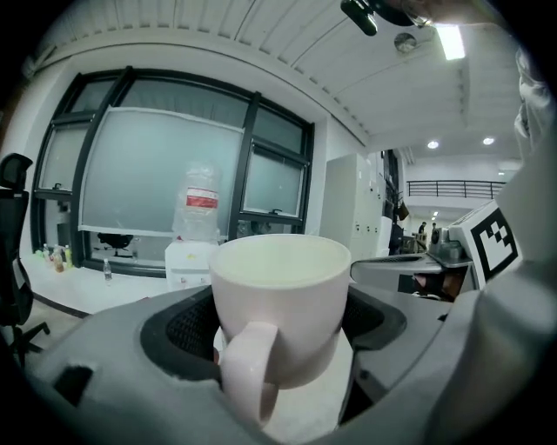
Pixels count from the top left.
From the point at (276, 101), how far is the point at (199, 261)? (in m)
=> 1.93 meters.
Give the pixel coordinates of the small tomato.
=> I don't see the small tomato anywhere in the frame.
